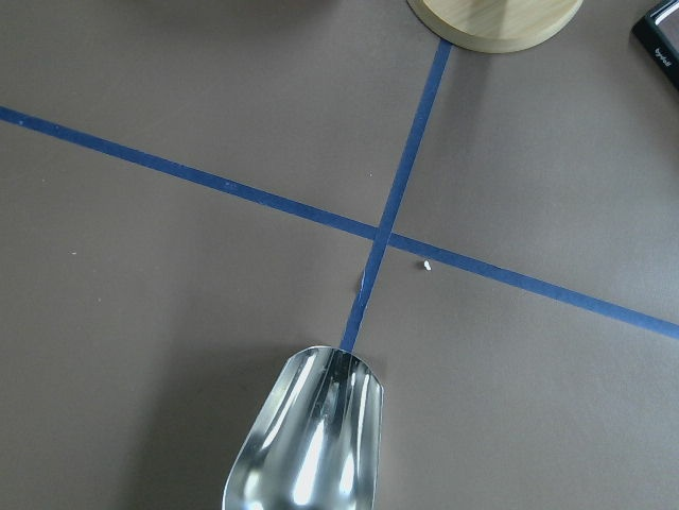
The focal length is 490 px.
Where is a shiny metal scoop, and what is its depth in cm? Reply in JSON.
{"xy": [310, 452], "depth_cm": 32.8}
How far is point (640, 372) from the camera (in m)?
0.359
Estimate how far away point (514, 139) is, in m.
0.370
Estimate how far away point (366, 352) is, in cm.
35.9
